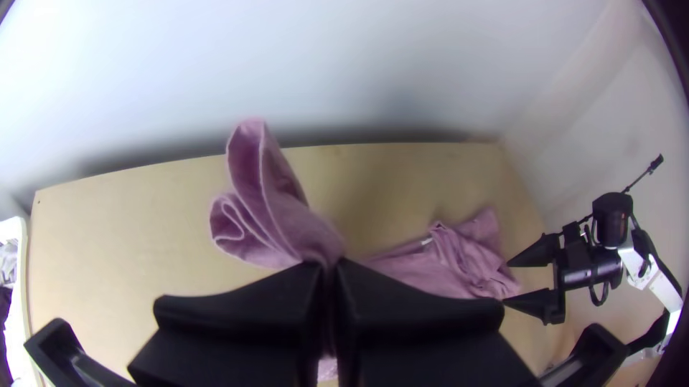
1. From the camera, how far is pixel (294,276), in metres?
0.077 m
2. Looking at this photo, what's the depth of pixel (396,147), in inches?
18.8 in
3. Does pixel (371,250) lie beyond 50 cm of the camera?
Nope
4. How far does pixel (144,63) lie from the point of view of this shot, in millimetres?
257 mm
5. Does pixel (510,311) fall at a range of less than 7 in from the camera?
Nope
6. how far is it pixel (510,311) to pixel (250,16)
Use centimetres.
68.9 cm
